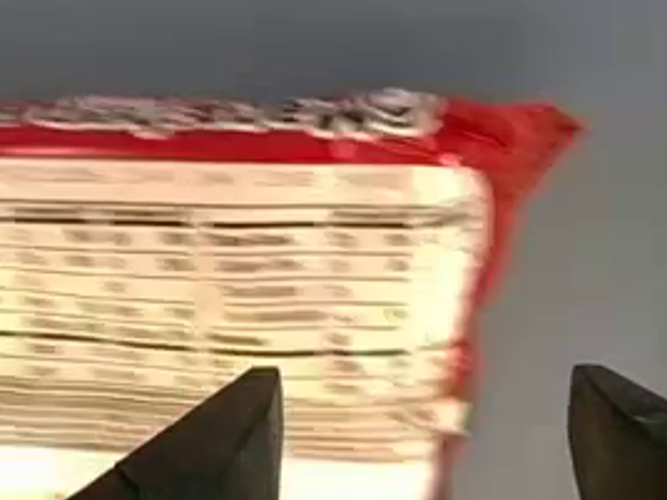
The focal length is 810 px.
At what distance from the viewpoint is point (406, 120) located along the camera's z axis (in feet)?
0.428

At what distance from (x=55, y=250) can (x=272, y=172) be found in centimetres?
3.7

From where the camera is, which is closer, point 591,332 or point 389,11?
point 389,11

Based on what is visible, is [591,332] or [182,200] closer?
[182,200]

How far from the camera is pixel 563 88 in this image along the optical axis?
0.492 feet

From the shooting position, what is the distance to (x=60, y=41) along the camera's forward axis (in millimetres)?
147

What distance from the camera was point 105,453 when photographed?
0.479 ft

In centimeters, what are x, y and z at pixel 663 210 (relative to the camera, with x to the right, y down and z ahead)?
(6.7, -0.8, 16.1)

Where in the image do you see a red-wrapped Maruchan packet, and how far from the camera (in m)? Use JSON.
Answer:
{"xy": [115, 314], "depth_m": 0.136}

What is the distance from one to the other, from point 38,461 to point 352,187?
0.076 m

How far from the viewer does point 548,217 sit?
162 mm

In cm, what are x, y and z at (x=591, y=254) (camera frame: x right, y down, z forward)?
(5.4, 0.1, 16.6)

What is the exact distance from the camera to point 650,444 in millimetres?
80

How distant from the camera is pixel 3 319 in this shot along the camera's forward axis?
137mm

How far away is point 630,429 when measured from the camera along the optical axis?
84 mm

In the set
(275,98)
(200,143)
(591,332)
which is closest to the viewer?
(200,143)

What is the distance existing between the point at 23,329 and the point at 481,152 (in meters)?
0.082

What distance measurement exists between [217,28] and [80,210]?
0.041 metres
